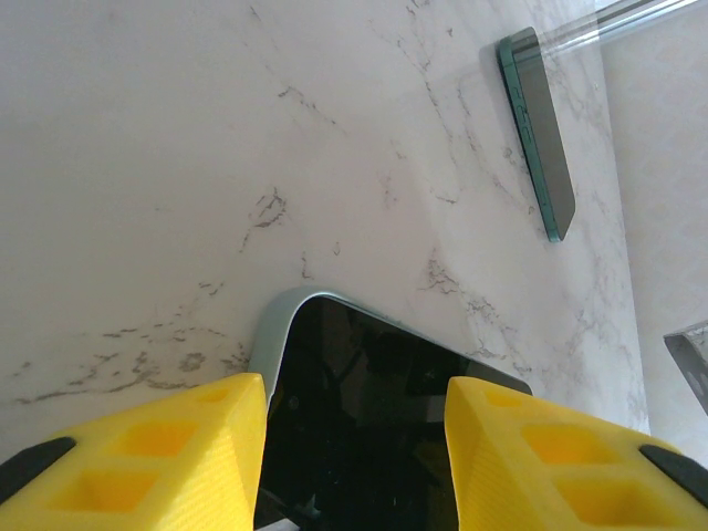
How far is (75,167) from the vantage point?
8.2 centimetres

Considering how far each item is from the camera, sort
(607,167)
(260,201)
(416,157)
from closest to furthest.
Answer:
(260,201)
(416,157)
(607,167)

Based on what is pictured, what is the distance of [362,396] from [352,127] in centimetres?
8.9

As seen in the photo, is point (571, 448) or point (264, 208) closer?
point (571, 448)

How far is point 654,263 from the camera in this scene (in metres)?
0.620

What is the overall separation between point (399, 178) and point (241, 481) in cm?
12.3

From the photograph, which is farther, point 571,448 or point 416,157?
point 416,157

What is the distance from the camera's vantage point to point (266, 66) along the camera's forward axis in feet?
0.402

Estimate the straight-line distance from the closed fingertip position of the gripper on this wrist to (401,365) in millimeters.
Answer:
43

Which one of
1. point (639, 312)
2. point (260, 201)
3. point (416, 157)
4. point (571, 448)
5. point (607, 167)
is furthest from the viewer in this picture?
point (639, 312)

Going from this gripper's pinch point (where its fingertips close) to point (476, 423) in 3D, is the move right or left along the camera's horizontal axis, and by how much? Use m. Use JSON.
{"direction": "right", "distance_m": 0.020}

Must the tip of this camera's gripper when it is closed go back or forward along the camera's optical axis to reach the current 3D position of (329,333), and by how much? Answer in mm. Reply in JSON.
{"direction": "forward", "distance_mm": 20}

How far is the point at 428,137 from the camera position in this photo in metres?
0.192

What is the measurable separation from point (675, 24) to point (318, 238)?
77.3 cm

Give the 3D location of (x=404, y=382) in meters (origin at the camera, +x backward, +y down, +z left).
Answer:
(-0.137, 0.038, -0.016)

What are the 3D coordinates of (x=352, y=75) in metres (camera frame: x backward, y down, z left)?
(-0.153, -0.067, 0.000)

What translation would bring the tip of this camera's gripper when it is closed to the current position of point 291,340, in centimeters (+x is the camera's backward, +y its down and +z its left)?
(-1.0, -1.1, 1.6)

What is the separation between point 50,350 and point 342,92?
0.377ft

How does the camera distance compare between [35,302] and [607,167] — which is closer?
[35,302]

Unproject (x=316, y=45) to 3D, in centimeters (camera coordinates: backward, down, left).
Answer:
(-14.1, -7.1, 1.2)

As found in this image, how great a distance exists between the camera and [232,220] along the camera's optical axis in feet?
0.354

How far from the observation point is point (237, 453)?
0.074 metres

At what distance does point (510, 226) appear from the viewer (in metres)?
0.257

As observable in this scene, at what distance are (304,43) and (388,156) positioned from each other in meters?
0.050

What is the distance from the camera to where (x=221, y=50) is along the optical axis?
0.111m

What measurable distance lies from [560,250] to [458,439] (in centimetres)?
29.2

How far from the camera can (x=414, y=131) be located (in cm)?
18.3
